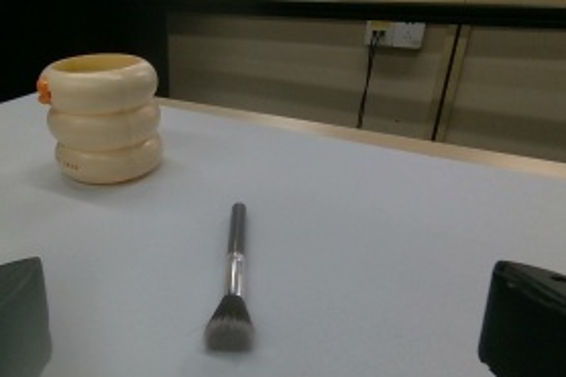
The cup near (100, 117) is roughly 98 mm across.
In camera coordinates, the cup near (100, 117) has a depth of 371 mm.
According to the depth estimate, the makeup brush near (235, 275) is 274 mm from the camera.
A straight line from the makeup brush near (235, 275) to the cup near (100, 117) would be 193 mm long.
